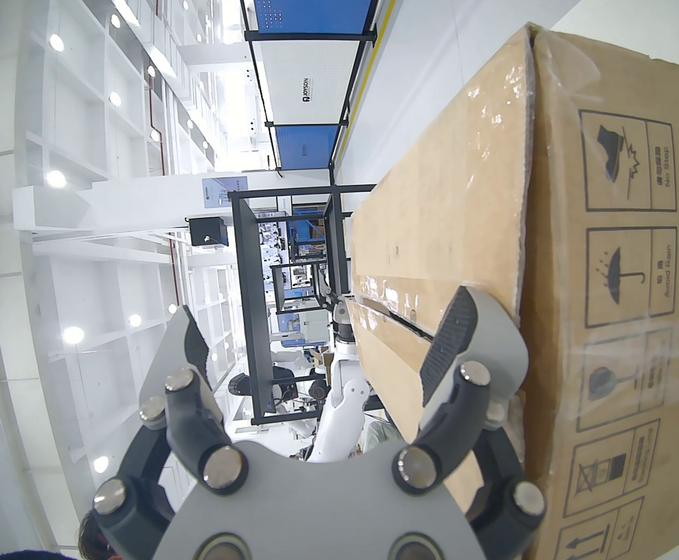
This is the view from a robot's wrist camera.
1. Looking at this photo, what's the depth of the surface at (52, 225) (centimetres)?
Approximately 248.5 cm.
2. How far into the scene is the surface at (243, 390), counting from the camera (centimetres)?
182.4 cm or so.
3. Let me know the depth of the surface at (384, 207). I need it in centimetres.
It's roughly 21.7 cm from the lens.
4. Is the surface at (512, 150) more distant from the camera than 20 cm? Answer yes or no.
no
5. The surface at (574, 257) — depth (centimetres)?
The depth is 7.9 cm.
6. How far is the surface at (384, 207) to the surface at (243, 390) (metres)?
Around 1.954 m, point to point.
